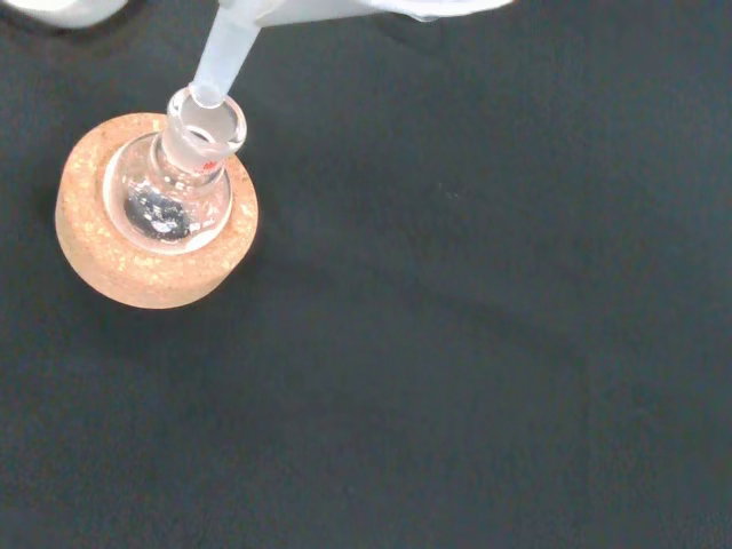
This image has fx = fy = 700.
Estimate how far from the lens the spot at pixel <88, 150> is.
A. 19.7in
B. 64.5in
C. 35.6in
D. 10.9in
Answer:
D
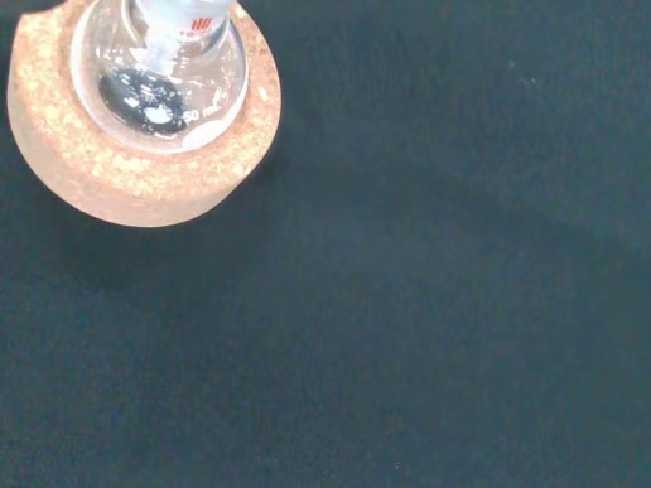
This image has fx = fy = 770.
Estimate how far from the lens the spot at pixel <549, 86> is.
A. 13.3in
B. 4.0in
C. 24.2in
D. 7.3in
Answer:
A
